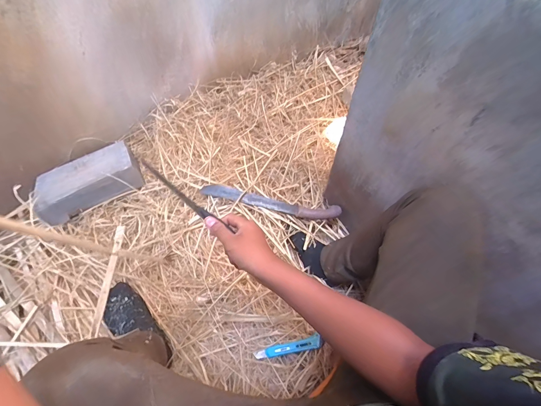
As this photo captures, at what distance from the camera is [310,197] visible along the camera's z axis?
94.3 cm

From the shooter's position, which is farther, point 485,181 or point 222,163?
point 222,163

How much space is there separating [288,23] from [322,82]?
0.799 feet

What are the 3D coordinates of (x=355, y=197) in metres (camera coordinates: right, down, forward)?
(0.233, -0.015, 0.800)

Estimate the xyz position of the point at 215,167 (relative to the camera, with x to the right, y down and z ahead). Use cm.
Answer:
(-16.8, -10.9, 90.3)

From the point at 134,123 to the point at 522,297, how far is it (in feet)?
3.578

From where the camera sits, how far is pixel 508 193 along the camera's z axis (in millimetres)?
443

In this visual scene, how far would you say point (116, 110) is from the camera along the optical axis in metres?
0.903

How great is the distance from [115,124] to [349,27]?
1041mm

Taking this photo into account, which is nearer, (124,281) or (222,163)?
(124,281)

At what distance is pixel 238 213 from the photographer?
32.40 inches

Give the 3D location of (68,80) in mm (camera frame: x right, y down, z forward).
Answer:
(-527, -320, 764)

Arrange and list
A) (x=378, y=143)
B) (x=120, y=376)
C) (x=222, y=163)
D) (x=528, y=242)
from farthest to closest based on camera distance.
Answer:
(x=222, y=163) > (x=378, y=143) > (x=528, y=242) > (x=120, y=376)

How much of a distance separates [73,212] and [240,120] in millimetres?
575

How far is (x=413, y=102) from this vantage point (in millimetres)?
490

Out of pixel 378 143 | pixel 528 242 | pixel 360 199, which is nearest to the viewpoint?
pixel 528 242

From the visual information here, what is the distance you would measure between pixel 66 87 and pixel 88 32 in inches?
5.96

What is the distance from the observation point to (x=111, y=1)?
2.348 ft

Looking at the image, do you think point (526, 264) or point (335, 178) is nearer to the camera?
point (526, 264)

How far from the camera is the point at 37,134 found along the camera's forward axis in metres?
0.816

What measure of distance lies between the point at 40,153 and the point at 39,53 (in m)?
0.299

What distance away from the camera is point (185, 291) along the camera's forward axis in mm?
787

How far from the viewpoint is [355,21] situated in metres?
1.252
